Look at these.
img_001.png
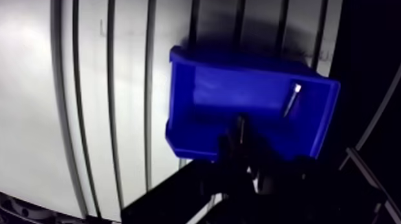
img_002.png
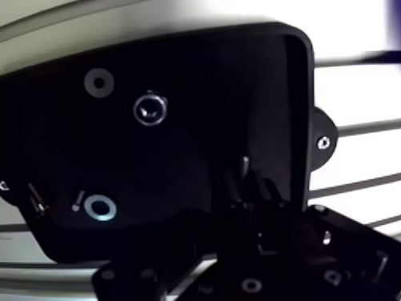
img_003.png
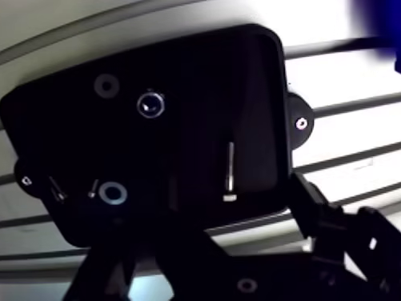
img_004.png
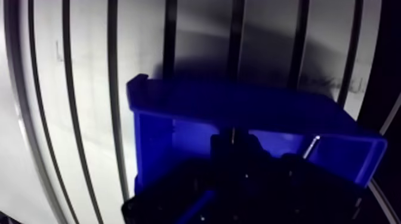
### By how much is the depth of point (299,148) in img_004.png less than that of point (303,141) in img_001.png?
8.5 centimeters

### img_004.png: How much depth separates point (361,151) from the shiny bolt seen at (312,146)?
Approx. 5.8 centimeters

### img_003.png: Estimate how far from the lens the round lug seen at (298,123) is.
Approx. 21.6 centimeters

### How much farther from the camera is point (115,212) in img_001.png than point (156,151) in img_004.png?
21.1 centimeters

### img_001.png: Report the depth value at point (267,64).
Approx. 23.6 centimeters

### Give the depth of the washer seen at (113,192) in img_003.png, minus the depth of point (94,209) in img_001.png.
-16.4 centimeters

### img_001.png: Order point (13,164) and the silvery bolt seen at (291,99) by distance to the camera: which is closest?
The silvery bolt seen at (291,99)

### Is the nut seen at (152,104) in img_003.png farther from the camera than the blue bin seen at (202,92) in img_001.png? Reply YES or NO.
NO

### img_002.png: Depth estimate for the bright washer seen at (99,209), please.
Approx. 20.4 centimeters

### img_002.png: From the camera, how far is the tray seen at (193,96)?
Approx. 16.8 centimeters

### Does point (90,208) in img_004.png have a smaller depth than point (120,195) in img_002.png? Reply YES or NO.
NO

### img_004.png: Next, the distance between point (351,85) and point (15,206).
Approx. 53.2 centimeters

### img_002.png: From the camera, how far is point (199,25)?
Approx. 15.6 centimeters

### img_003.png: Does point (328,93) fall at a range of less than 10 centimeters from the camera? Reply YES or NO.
NO

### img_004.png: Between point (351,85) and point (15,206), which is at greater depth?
Point (15,206)

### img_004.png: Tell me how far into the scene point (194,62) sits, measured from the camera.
Approx. 17.4 centimeters

